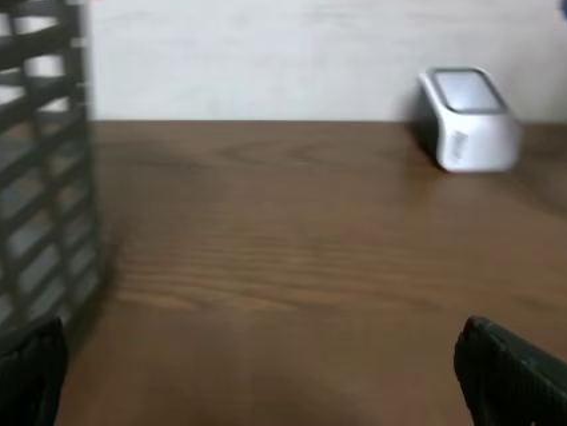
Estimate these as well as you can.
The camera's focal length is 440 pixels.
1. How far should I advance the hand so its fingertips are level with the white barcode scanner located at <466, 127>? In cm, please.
37.7 centimetres.
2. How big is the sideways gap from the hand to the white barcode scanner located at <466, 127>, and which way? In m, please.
Right 0.224 metres.
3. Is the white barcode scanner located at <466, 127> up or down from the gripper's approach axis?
Down.
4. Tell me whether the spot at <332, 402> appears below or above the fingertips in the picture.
Below.
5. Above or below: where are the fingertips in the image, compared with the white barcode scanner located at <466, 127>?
Below.
